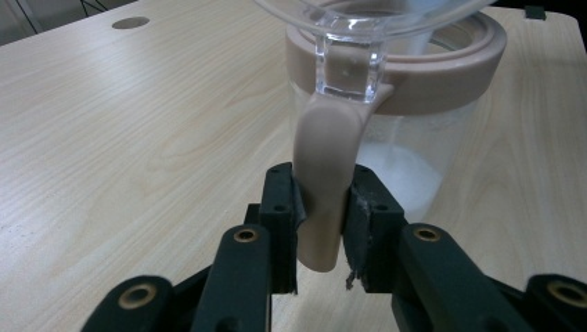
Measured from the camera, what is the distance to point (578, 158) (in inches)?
7.65

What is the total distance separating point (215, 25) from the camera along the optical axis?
0.402m

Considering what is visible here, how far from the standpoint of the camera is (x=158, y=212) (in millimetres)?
170

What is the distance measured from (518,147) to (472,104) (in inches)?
5.38

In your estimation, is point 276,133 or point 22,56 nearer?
point 276,133

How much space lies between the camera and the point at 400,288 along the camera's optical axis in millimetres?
72

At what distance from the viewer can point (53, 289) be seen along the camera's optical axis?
13.7 cm

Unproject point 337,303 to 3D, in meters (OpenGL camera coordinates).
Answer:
(0.019, -0.060, -0.130)

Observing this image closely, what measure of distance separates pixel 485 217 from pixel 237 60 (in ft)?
0.876

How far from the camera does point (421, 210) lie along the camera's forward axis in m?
0.148

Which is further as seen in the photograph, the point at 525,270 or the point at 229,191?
the point at 229,191

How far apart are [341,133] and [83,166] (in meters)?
0.199

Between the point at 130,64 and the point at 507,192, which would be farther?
the point at 130,64

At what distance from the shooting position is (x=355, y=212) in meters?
0.081

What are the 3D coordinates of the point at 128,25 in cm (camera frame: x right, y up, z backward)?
(-22.8, 19.4, -41.0)

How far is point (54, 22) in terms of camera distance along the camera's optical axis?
1.312m

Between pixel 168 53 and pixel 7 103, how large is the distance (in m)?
0.151
